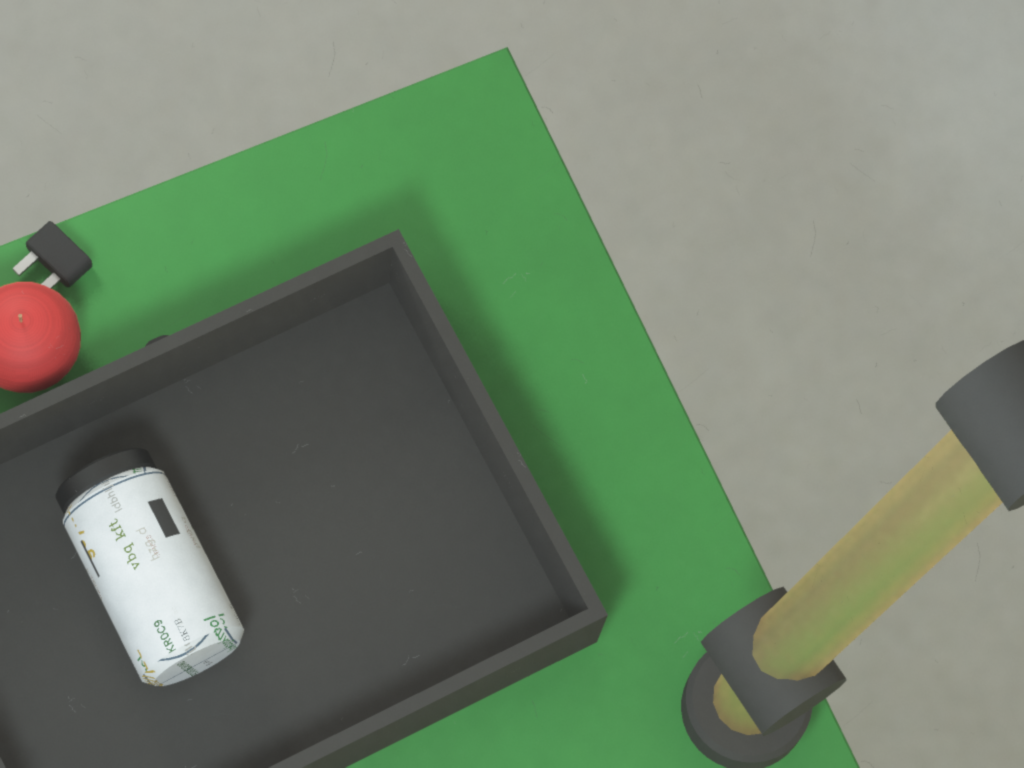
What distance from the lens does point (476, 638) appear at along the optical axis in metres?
2.20

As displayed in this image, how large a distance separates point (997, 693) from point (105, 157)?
1035mm

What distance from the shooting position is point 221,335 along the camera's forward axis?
219.6 centimetres

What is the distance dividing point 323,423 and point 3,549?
0.762ft

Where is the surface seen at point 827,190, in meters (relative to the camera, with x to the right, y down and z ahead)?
(0.322, -0.197, 3.337)

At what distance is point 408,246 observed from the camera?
7.496 feet

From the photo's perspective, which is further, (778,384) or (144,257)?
(778,384)

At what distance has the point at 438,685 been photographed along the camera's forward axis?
2113 millimetres

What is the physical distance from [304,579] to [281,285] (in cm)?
19.9

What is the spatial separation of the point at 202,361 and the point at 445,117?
25.5 centimetres

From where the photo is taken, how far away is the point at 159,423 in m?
2.23

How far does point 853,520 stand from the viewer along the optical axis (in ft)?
10.60

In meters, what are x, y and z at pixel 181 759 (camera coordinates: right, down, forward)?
(-0.218, 0.248, 2.159)

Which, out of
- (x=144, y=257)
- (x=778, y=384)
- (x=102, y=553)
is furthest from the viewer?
(x=778, y=384)

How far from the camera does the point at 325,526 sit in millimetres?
2215

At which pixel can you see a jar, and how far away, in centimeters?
(148, 567), 212.1 centimeters

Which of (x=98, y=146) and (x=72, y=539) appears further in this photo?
(x=98, y=146)

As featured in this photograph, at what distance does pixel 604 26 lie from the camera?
3377 mm
